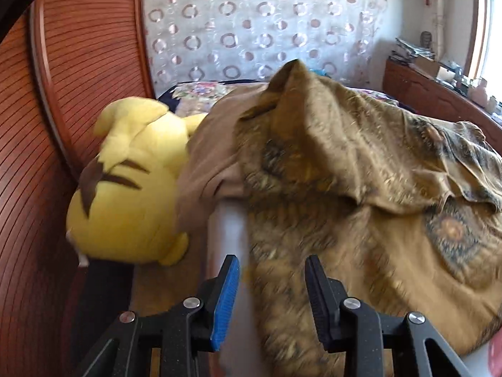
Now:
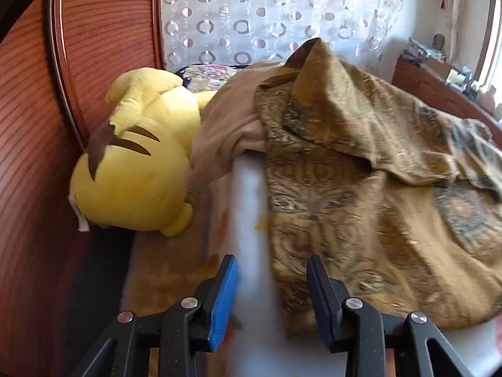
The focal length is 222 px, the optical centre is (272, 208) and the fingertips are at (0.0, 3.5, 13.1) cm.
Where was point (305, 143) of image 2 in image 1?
[285, 186]
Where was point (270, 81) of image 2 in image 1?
[250, 111]
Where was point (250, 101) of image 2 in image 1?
[230, 138]
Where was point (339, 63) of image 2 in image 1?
[320, 86]
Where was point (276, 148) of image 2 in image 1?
[255, 194]
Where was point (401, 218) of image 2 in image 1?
[386, 256]
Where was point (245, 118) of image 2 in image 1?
[225, 160]
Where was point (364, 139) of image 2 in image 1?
[348, 173]
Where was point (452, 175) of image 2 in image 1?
[443, 198]
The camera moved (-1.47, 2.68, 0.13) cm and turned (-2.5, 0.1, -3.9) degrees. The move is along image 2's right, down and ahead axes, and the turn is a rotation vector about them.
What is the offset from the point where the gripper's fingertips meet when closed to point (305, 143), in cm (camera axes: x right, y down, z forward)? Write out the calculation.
Match in image 1: (285, 186)
Lens distortion: small
Corrected for the turn = (285, 186) rotated by (2.5, -0.1, 3.9) degrees = (286, 177)
Parallax in y = 177 - 143 = 34 px
Pixels from centre = 177 - 208 = -31 px
Depth = (focal length * move down - pixels from centre * move ahead) / parallax = (222 * 2.68 - (-31) * 0.13) / 34 = (594.96 - (-4.03)) / 34 = 598.99 / 34 = 17.6 cm
Right of the camera ~ 2.7 cm
Down from the camera ~ -5.3 cm
Offset = (right, down, depth) - fingertips = (2.7, -5.3, 17.6) - (0.0, 3.5, 13.1) = (2.7, -8.8, 4.5) cm
Between the fingers? no
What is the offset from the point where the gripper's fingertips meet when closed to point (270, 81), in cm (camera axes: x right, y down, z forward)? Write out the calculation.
Match in image 1: (250, 111)
Lens distortion: too large to triangulate
Estimated depth ~ 22.5 cm
Right of the camera ~ -0.2 cm
Down from the camera ~ -14.6 cm
Offset = (right, down, depth) - fingertips = (-0.2, -14.6, 22.5) - (0.0, 3.5, 13.1) = (-0.2, -18.1, 9.4) cm
Between the fingers? no
